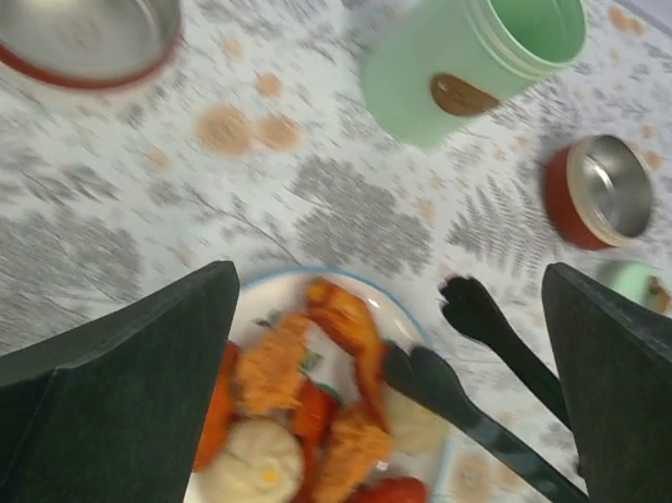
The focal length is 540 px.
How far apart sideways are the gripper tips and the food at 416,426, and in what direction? right: 1.4 cm
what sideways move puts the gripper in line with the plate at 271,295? left: 8.2 cm
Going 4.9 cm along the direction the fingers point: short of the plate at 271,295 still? yes
